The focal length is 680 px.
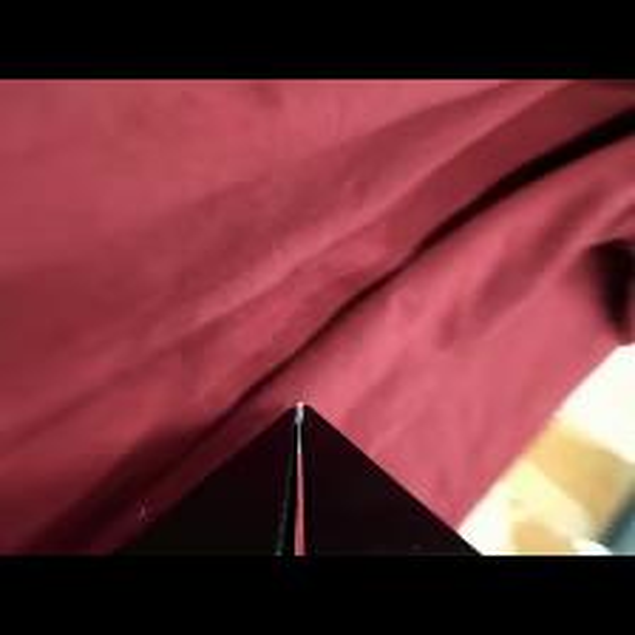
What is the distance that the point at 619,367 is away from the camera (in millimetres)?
380

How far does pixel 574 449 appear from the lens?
37.2 centimetres

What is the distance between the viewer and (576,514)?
1.304 ft

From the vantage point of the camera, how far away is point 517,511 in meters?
0.349

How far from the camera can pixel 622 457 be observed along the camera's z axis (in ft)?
1.367

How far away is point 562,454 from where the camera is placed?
0.365 meters

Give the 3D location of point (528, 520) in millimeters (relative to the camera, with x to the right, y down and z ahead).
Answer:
(123, 101, 360)

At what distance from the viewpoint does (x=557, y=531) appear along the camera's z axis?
385 millimetres

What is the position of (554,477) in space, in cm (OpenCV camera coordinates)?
(13.9, 8.0, 36.6)

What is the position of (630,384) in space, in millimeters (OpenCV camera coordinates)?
(194, 32, 395)

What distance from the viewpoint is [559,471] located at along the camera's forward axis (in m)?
0.368

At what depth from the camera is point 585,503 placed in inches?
15.80
